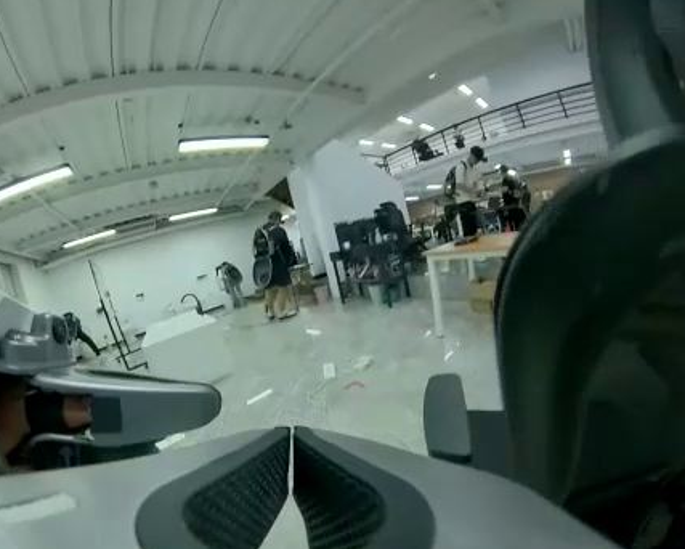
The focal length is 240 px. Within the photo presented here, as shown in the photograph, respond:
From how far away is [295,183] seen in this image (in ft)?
16.118

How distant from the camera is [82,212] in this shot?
298.1 centimetres

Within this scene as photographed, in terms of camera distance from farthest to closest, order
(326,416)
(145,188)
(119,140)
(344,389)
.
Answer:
(145,188)
(119,140)
(344,389)
(326,416)

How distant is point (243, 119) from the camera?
2867 millimetres

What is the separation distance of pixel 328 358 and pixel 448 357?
104.3 cm

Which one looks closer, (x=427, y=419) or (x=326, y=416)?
(x=427, y=419)

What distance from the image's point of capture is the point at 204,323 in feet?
6.939

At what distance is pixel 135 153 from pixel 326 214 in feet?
10.688

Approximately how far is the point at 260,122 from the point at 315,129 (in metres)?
0.979

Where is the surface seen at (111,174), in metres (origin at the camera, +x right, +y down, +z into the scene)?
(-3.296, -1.656, 2.538)

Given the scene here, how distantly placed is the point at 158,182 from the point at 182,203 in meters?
1.196

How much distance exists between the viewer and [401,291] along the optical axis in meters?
3.623

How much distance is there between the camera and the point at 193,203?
15.805 ft

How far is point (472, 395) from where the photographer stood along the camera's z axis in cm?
129.1

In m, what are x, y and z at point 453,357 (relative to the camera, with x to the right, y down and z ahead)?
(0.869, 0.608, 1.765)

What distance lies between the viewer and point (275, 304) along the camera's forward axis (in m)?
3.933

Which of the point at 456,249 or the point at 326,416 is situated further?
the point at 456,249

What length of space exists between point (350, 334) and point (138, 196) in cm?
467.8

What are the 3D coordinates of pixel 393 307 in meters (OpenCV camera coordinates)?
(0.696, 0.432, 3.265)

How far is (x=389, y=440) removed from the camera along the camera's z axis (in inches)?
42.45

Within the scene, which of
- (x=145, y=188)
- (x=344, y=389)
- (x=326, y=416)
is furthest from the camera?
(x=145, y=188)

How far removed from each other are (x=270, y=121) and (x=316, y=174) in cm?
149.5

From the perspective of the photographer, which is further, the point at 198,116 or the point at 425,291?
the point at 425,291
